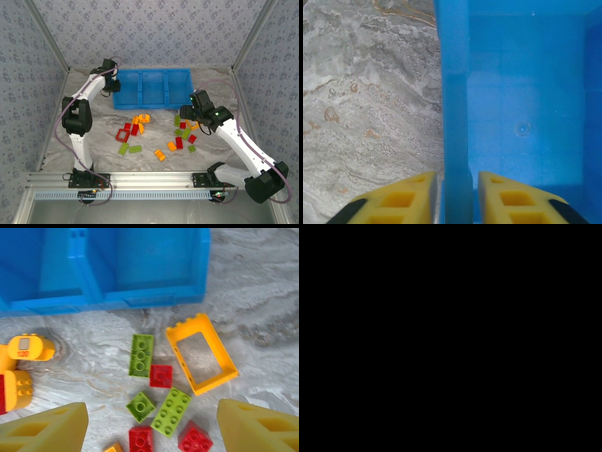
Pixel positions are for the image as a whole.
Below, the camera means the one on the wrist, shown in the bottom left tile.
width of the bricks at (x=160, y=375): 3.2 centimeters.
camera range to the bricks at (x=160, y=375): 26.2 centimeters.
